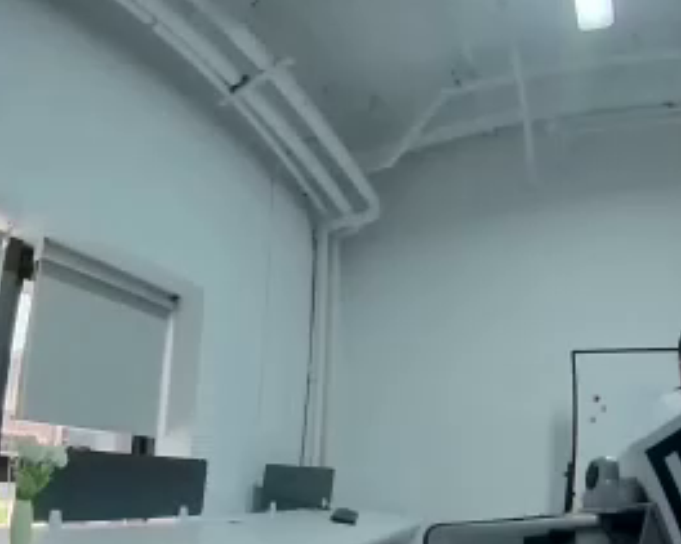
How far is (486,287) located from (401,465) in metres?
1.213

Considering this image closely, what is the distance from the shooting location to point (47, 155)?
1117mm

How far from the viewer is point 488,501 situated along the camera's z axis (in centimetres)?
209.8

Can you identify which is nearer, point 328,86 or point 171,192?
point 171,192

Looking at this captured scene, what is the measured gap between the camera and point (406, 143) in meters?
2.804

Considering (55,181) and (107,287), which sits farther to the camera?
(107,287)

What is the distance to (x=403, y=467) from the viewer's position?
7.562 feet

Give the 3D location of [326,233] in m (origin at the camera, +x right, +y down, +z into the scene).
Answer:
(-0.092, -0.262, 2.856)

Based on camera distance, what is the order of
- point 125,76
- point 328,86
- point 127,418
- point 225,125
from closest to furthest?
point 127,418
point 125,76
point 225,125
point 328,86

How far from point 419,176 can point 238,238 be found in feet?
5.325

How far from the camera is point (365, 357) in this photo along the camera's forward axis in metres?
2.687

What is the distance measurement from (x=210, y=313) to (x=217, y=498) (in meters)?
0.846

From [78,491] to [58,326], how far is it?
2.036 feet

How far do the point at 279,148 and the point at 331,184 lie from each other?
0.427m

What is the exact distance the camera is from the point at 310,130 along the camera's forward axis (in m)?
2.486

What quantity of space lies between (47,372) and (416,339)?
7.100 feet

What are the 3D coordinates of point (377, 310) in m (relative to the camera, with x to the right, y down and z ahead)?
(0.252, 0.252, 2.797)

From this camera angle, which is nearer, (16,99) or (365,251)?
(16,99)

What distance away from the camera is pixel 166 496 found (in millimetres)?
1104

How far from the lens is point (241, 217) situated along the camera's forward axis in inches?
82.33

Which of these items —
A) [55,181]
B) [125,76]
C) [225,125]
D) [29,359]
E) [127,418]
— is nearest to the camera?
[29,359]

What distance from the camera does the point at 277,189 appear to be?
2536mm

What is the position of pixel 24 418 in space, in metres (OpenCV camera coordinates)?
(-0.995, 0.416, 0.911)
